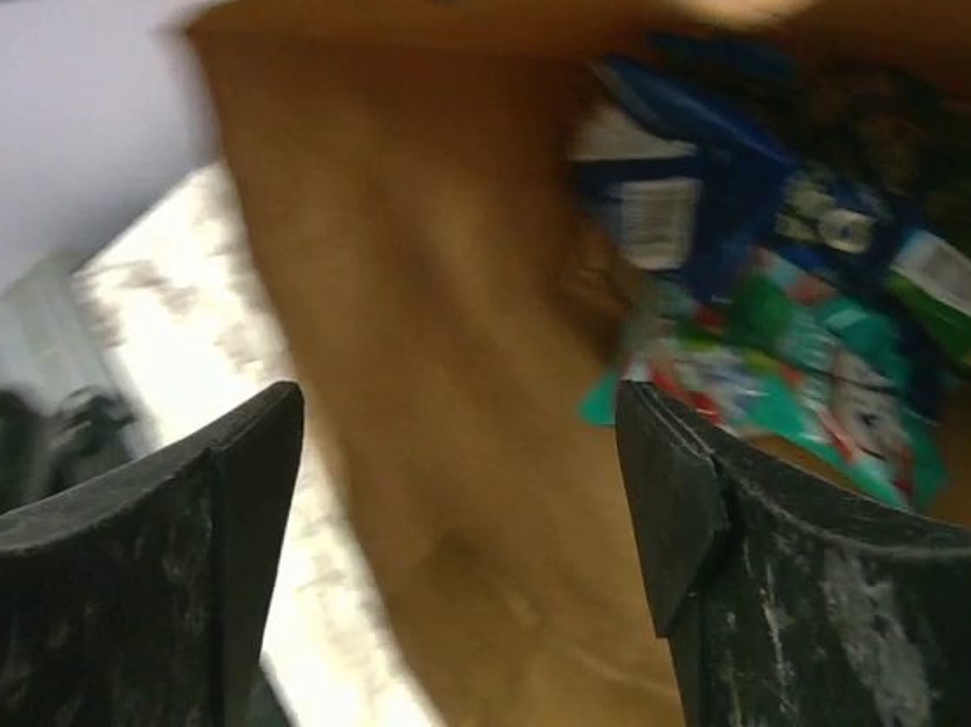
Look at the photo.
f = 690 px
### The teal packet located at column 803, row 386 would vanish from the frame earliest under a pan in which direction, left or right?
left

### Would the teal packet located at column 803, row 386 survive a crop that discards everything to the right of the gripper?
no

